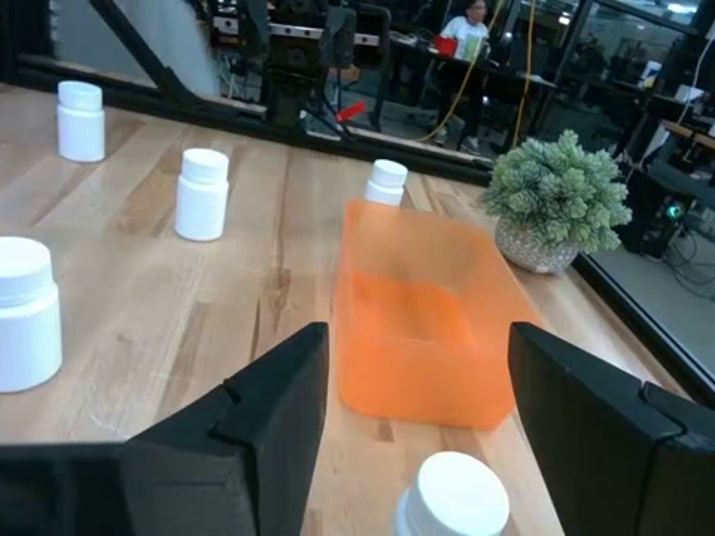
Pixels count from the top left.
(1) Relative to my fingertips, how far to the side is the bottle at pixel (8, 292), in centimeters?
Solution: left 18.7
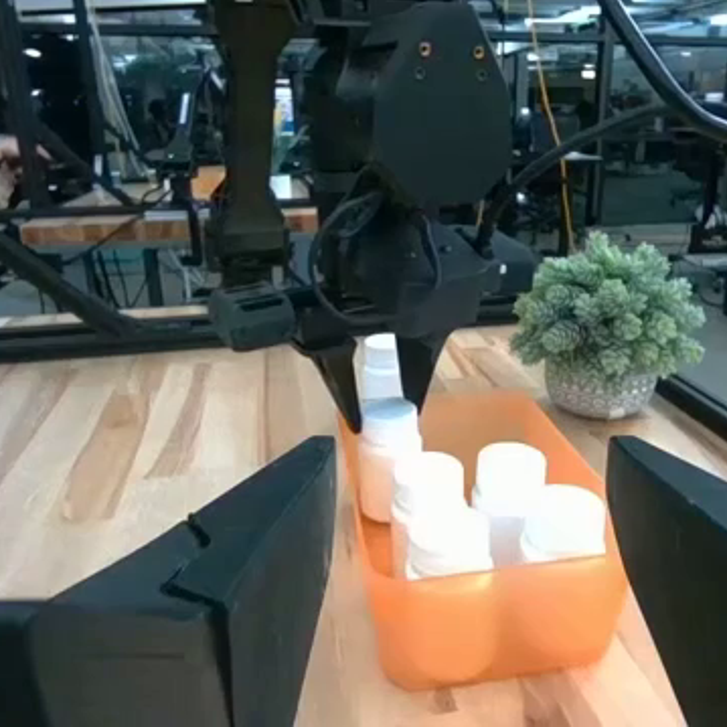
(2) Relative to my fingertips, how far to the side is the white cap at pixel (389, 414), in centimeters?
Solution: left 3.1
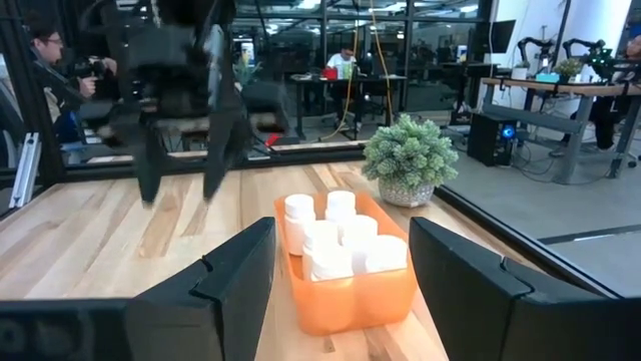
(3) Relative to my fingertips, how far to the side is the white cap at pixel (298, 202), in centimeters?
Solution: left 3.5
